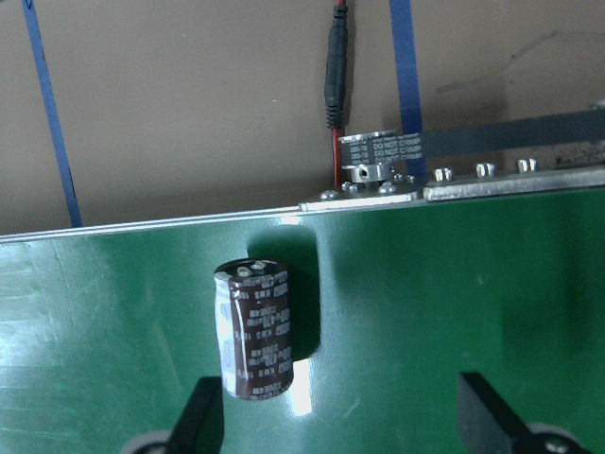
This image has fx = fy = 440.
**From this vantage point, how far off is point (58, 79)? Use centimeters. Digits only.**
29.6

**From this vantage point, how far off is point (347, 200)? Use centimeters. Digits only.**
17.4

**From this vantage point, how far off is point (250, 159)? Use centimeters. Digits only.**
25.7

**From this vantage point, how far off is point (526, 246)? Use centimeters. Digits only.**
15.3

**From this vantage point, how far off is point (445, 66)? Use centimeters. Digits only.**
21.1

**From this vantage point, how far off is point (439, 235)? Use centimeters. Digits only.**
16.3

